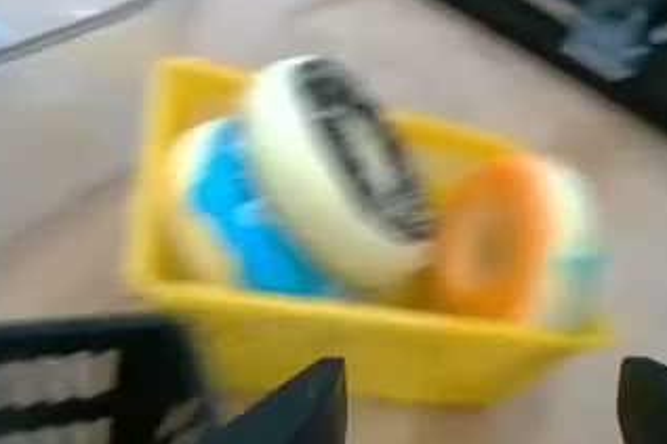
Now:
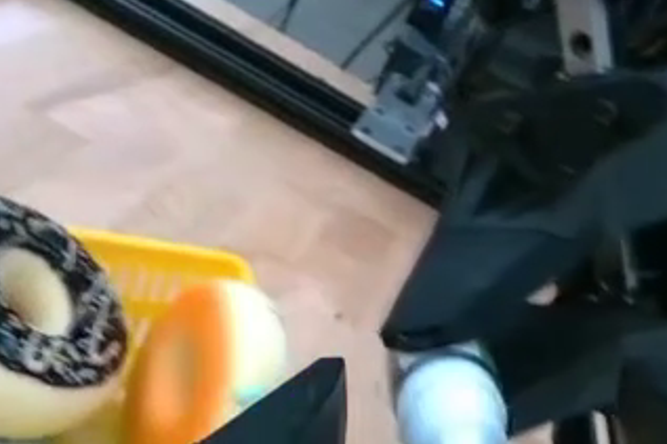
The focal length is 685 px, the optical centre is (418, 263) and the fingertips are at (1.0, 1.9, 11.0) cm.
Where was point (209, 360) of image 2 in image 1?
[522, 226]
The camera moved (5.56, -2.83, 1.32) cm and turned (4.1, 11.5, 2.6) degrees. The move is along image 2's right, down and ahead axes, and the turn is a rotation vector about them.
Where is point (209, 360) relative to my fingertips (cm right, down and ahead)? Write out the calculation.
In image 1: (522, 226)
Lens distortion: small
With the camera's turn undone = (522, 226) rotated by (-4.1, -11.5, -2.6) degrees = (383, 274)
Shift in x = 383 − 209 = 174 px
Pixels from centre = 383 − 418 = -35 px
Depth = (focal length × move right − pixels from centre × move ahead) / shift = (685 × 5.56 − (-35) × 1.32) / 174 = (3808.6 − (-46.2)) / 174 = 3854.8 / 174 = 22.2 cm
Right of the camera = (x − centre x) × depth / focal length = (209 − 418) × 22.2 / 685 = -6.8 cm
Down from the camera = (y − centre y) × depth / focal length = (360 − 263) × 22.2 / 685 = 3.1 cm
From the fingertips = (right, down, depth) − fingertips = (-6.8, 3.1, 22.2) − (1.0, 1.9, 11.0) = (-7.8, 1.2, 11.2) cm
Between the fingers? no
